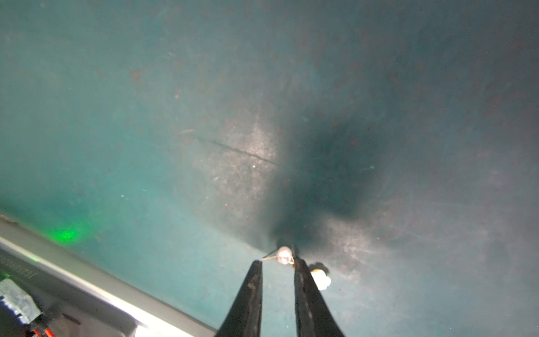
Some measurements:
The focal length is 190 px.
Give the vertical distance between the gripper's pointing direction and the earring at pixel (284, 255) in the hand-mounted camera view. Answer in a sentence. In the wrist view, the vertical jog that puts the tool tip in line with the earring at pixel (284, 255) is 3 millimetres up.
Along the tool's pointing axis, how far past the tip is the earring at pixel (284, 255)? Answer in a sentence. The along-axis distance from the fingertips to the earring at pixel (284, 255) works out to 7 millimetres.
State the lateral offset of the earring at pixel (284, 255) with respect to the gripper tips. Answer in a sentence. The lateral offset of the earring at pixel (284, 255) from the gripper fingertips is 6 millimetres to the right.
